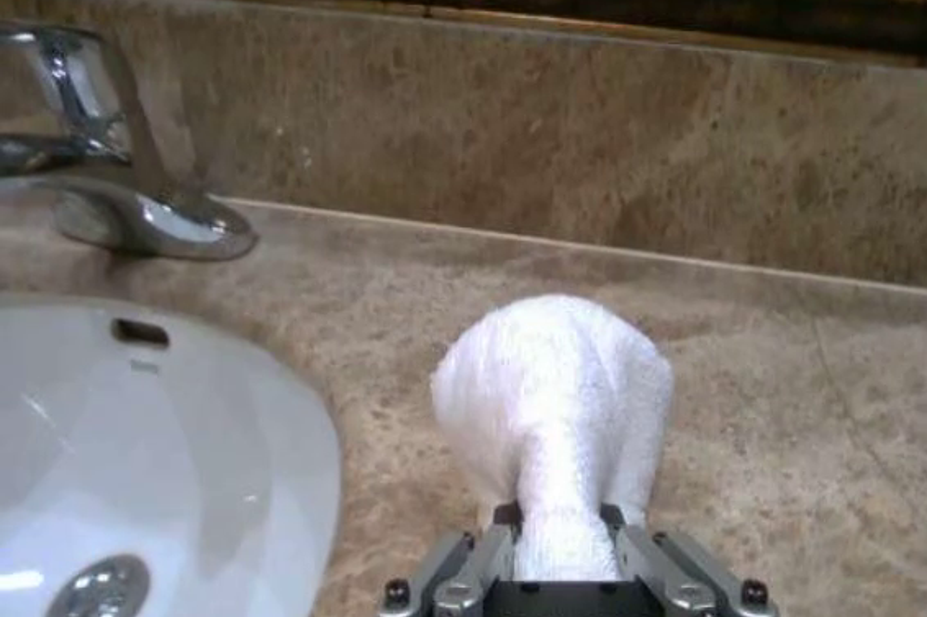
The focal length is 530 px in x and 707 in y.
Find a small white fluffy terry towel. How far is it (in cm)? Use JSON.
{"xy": [551, 395], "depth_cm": 20.3}
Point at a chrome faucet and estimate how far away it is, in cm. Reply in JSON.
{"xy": [89, 94], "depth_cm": 31.3}
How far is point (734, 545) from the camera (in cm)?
24.7
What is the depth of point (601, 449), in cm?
20.3
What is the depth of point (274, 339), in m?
0.337
